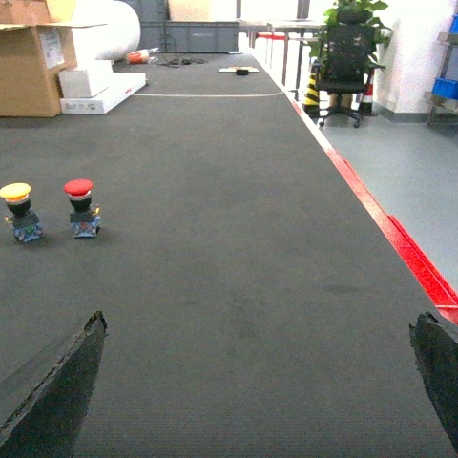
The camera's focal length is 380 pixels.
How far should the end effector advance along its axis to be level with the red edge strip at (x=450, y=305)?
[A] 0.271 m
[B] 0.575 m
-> A
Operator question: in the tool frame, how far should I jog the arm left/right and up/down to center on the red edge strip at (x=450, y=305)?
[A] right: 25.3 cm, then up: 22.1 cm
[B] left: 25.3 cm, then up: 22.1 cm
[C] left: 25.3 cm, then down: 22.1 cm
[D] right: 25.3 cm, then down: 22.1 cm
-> D
